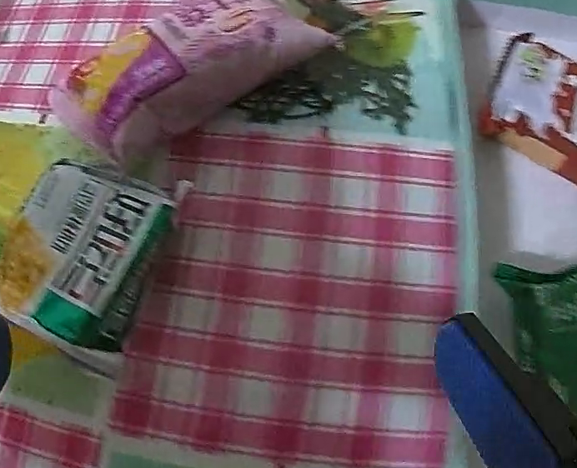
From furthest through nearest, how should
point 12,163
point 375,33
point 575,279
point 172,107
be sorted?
point 375,33 → point 12,163 → point 172,107 → point 575,279

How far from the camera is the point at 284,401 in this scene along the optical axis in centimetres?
17.2

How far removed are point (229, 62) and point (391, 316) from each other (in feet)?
0.355

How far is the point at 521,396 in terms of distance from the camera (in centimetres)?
8.4

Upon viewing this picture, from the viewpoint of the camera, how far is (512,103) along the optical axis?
0.178 meters

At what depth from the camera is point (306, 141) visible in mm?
203

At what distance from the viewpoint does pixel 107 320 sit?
0.157 meters

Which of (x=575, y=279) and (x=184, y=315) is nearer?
(x=575, y=279)

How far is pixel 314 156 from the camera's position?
201mm

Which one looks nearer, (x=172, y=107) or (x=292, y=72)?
(x=172, y=107)

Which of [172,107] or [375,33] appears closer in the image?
[172,107]

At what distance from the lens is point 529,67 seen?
181 mm

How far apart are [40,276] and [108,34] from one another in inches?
5.10

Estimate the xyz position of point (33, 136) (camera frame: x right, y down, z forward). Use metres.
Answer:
(-0.112, -0.042, 0.204)

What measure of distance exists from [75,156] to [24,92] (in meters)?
0.049

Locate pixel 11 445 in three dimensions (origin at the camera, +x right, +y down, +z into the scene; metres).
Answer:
(-0.100, 0.084, 0.161)

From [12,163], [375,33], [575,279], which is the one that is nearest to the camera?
[575,279]

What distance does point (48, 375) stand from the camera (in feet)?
0.561

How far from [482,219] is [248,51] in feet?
0.359

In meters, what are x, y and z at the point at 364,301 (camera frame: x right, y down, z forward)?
(0.028, 0.024, 0.184)

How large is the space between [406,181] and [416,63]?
0.192 feet

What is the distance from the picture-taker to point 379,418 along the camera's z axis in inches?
6.69

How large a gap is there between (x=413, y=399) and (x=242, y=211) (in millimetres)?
95
